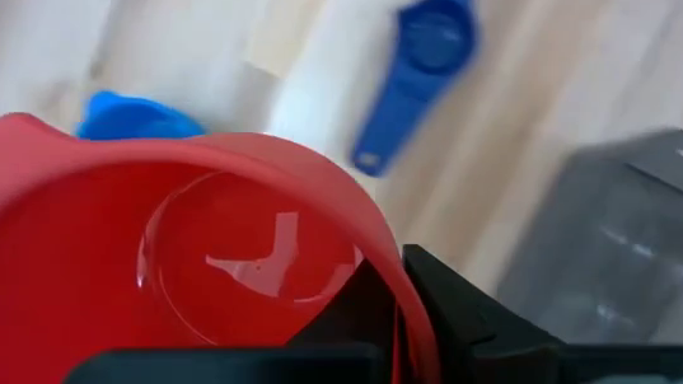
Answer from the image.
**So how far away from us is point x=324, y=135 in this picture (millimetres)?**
295 millimetres.

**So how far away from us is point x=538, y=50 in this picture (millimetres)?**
279 millimetres.

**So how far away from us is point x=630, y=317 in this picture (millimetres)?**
294 millimetres.

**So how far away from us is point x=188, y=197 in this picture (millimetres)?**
121 millimetres.

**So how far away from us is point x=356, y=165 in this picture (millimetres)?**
292 millimetres.

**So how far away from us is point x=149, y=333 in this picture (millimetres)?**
123 millimetres.

